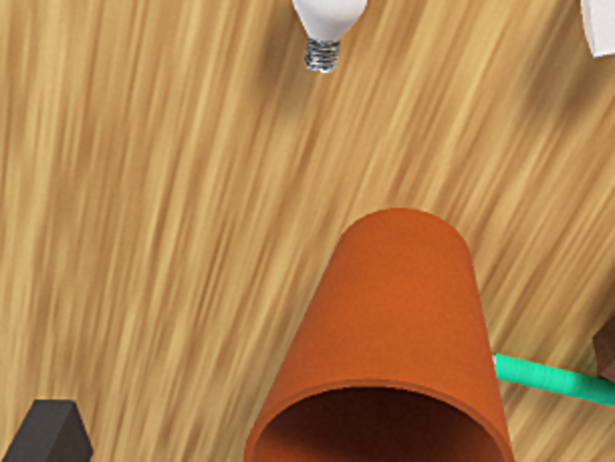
Looking at the bulb at (327, 5) and the cup at (378, 438), the one further back is the cup.
Between the spot at pixel (438, 21) and the marker at (571, 384), the one lying at greater depth is the marker at (571, 384).
The camera is separated from the spot at pixel (251, 57) by 29.6 cm.
Checking the spot at pixel (488, 29) against the spot at pixel (170, 410), the farther from the camera turns out to be the spot at pixel (170, 410).
The distance from the camera to the spot at pixel (577, 414) exceeds that to the spot at pixel (557, 142) by 8.1 cm.
